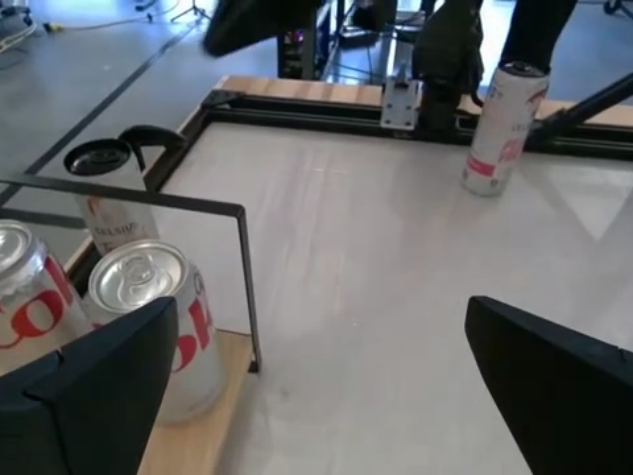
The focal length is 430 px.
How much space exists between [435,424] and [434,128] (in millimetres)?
451

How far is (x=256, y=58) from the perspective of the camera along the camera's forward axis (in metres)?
2.835

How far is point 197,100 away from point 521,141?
2.197 m

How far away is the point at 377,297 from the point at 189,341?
0.803 ft

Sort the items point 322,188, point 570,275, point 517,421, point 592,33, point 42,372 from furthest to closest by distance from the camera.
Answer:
point 592,33
point 322,188
point 570,275
point 517,421
point 42,372

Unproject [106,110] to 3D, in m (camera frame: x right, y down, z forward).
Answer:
(-1.186, -0.717, 2.320)

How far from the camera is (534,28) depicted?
1.701 ft

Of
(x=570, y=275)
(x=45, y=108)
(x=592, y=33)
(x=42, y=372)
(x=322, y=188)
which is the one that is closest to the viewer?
(x=42, y=372)

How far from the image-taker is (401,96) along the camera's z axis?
27.32 inches

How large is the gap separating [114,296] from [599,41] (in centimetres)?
386.8

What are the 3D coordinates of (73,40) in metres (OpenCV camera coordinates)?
(-1.876, -1.520, 3.147)

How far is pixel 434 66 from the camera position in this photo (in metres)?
0.599

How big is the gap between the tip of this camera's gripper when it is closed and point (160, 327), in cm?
4.0

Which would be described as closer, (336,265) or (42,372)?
(42,372)

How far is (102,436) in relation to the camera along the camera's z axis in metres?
0.068

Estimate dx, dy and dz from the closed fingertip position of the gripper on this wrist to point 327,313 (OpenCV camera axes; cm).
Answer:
(0.8, 5.4, 31.1)

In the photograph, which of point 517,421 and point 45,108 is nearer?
point 517,421

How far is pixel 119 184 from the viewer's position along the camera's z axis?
0.329m

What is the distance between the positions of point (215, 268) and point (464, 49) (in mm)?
425

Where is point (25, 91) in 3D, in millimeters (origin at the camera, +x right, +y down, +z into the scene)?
(-1796, -901, 2495)

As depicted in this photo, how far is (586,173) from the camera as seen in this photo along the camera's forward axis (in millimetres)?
611

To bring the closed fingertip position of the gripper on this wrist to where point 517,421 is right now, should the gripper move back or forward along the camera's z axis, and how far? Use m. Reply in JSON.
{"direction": "back", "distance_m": 0.019}

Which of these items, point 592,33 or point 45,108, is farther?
point 592,33

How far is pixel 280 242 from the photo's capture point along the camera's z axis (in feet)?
1.622

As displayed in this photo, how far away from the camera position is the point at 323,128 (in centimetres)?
68.5

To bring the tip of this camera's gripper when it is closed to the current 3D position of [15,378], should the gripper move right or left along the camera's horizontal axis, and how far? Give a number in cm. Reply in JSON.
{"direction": "left", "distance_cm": 4.8}

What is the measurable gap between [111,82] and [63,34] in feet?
3.771
